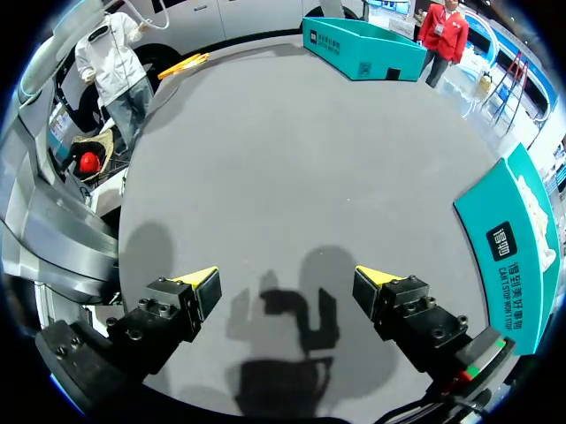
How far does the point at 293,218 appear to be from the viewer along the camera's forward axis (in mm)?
254

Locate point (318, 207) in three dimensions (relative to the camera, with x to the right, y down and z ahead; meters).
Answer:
(0.047, 0.004, 0.258)

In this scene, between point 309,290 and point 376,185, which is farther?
point 376,185

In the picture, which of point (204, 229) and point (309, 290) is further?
point (204, 229)

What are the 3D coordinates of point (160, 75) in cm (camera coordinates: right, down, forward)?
(-58.2, -60.4, 57.5)

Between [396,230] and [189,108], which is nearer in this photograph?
[396,230]

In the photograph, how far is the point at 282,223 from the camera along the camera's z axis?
0.251 metres

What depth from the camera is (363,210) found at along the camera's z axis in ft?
0.819

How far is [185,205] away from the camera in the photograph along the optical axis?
276mm

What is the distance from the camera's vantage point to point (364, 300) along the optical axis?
87 millimetres

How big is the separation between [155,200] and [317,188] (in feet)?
0.938

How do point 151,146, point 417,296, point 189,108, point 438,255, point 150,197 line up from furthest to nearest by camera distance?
1. point 189,108
2. point 151,146
3. point 150,197
4. point 438,255
5. point 417,296

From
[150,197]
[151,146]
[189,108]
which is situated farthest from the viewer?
[189,108]

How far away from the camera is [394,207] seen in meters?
0.247

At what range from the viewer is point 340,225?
0.799 ft

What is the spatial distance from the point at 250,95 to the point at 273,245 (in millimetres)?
360

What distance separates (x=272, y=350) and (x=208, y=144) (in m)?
0.359

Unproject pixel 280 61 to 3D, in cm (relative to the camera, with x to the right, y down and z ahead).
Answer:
(-1.3, -47.5, 49.1)

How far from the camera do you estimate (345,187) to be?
26.8 cm

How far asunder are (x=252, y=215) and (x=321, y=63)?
0.541 meters

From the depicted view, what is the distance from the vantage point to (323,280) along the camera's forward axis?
0.703ft

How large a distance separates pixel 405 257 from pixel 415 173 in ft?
0.504

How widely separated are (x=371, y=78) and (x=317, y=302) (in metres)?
0.562
